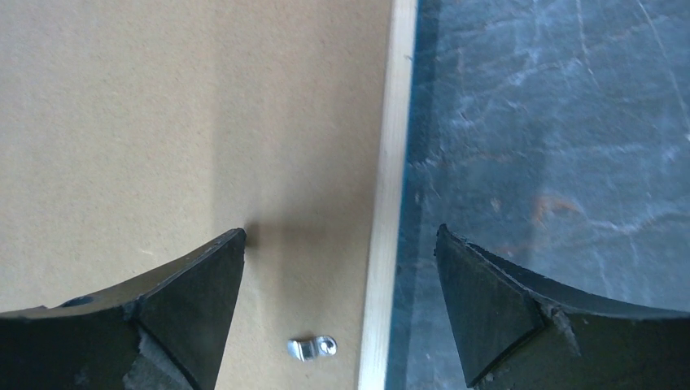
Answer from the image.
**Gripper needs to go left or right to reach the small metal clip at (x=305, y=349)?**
Left!

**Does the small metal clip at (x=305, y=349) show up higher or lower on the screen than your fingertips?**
The small metal clip at (x=305, y=349) is lower in the camera image.

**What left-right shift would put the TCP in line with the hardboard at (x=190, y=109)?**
Close to 6.9 cm left.

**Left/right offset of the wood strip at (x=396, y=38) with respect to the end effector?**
From here, 2.4 cm right.

